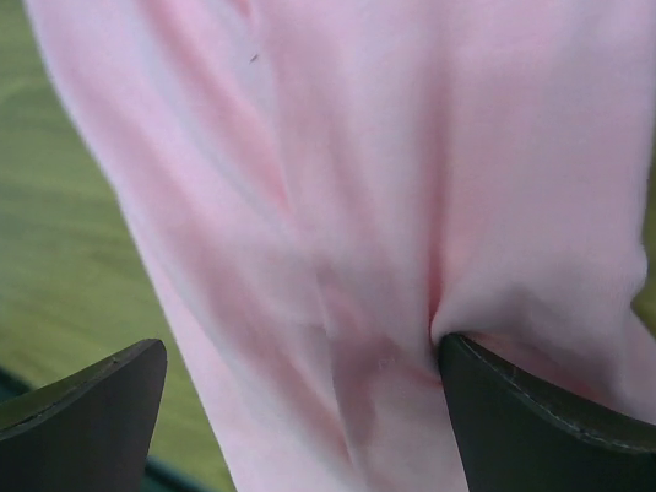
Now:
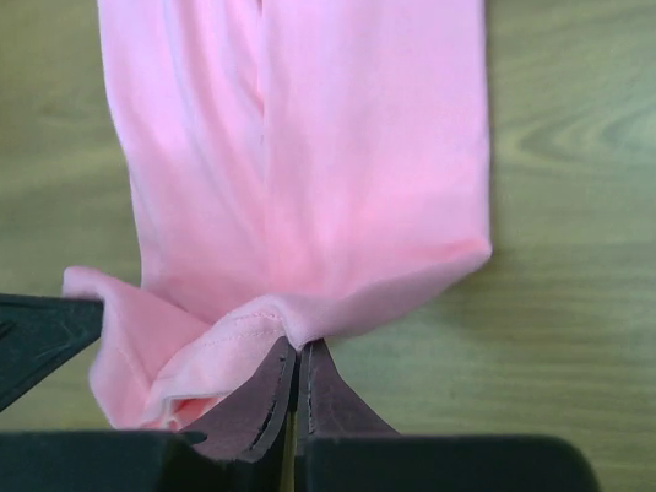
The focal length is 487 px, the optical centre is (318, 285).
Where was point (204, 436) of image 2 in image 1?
on the gripper
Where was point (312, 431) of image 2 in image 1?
on the gripper
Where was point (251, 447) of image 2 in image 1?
on the gripper
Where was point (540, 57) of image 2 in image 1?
out of view
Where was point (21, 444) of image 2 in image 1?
on the gripper
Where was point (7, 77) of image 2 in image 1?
out of view
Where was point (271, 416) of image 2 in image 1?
on the gripper
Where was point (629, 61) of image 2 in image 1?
out of view
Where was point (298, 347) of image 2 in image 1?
on the gripper
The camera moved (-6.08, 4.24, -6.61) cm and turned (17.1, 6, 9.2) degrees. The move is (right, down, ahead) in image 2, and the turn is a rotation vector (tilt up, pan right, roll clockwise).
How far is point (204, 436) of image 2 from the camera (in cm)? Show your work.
Same point in image 1: it moves with the camera, so can't triangulate
Estimated depth ≈ 7.5 cm
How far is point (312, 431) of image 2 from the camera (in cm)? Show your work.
Same point in image 1: it moves with the camera, so can't triangulate
Estimated depth ≈ 7.7 cm
